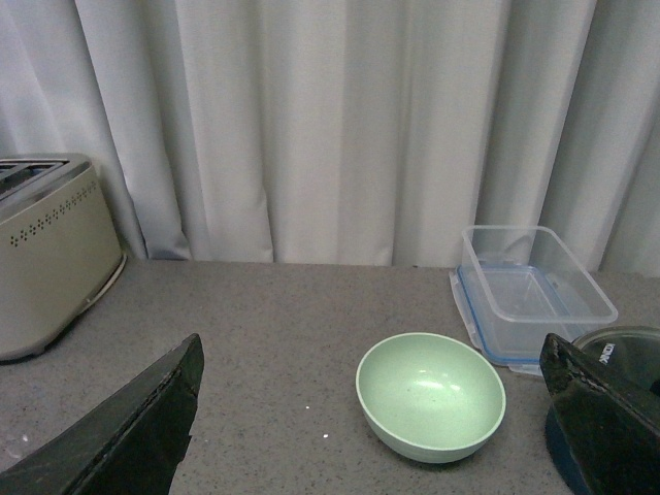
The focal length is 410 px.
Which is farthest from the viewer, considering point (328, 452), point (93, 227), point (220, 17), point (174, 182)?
point (174, 182)

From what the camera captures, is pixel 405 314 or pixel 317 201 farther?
pixel 317 201

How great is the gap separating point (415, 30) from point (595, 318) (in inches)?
15.58

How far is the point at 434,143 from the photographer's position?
566 mm

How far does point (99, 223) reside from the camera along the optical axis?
1.996 ft

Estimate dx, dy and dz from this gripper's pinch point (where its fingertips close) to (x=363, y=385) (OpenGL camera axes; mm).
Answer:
(24, -105, -292)

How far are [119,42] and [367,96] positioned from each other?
1.042 ft

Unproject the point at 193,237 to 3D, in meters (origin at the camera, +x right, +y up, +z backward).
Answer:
(-0.228, 0.024, -0.681)

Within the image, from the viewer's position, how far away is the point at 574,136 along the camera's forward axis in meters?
0.570

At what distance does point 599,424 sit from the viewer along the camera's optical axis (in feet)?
0.265

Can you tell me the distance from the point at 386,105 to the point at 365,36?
0.290ft

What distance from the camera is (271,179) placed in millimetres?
616

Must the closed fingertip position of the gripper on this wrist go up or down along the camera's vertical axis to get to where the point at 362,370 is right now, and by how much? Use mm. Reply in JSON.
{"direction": "down", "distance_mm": 92}

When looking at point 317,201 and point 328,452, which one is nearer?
point 328,452

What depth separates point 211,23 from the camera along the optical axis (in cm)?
49.3

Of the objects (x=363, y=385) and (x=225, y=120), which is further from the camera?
(x=225, y=120)

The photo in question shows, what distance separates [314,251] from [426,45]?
33.2cm

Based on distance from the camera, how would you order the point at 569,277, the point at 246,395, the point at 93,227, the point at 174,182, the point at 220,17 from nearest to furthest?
the point at 246,395 → the point at 220,17 → the point at 569,277 → the point at 93,227 → the point at 174,182

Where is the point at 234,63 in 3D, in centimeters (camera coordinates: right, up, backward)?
(-12.2, 24.1, -52.0)

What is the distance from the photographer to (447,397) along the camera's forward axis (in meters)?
0.423

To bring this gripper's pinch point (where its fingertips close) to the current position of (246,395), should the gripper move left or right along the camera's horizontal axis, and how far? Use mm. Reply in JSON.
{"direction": "left", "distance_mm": 98}

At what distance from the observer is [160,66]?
1.814ft

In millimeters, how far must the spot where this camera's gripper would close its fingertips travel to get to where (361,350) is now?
408

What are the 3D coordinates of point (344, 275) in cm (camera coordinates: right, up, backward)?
(2.2, -3.6, -63.8)

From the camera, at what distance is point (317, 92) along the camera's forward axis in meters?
0.530

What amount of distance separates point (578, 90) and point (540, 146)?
85mm

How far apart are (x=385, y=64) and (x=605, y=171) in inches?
13.51
